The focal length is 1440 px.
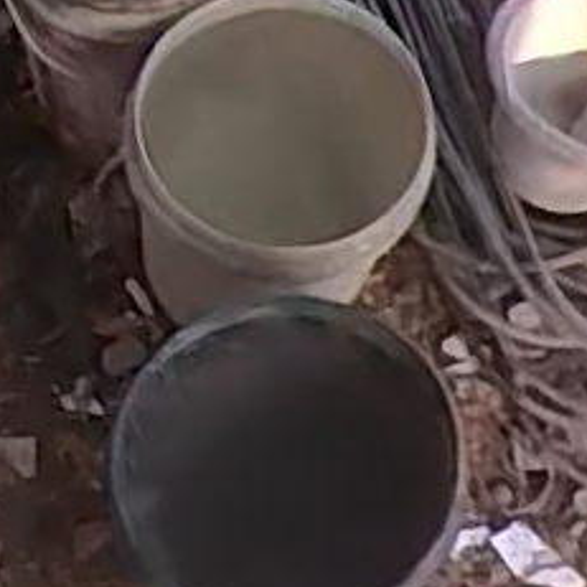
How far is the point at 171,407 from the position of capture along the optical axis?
1364mm

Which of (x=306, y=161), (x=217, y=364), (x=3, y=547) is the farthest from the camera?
(x=306, y=161)

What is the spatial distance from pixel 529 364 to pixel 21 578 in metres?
0.62

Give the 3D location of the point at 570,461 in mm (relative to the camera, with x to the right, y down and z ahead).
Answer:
(303, 186, 1615)

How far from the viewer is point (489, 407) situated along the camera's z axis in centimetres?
163.7

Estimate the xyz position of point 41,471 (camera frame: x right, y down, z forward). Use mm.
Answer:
(-284, 201, 1609)

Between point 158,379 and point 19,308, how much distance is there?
1.506 feet

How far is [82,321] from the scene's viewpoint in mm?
1722

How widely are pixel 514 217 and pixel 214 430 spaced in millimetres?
497

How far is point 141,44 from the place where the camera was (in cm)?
151.2

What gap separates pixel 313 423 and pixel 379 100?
1.552ft

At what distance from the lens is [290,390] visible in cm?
133.9

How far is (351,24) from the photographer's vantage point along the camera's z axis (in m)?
1.56

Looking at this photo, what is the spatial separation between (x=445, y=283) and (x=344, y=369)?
39.5cm

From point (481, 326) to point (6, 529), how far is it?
1.922ft

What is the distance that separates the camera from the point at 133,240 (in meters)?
1.70

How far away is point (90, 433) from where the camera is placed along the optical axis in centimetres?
163.8

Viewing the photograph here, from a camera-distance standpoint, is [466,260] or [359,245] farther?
[466,260]

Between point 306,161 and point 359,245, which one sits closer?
point 359,245

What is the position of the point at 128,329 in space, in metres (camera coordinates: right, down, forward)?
(-0.194, 0.042, 1.695)

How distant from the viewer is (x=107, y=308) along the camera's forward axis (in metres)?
1.72

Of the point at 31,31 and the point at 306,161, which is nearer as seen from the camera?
the point at 31,31

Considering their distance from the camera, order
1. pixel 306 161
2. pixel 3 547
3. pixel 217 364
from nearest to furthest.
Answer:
1. pixel 217 364
2. pixel 3 547
3. pixel 306 161
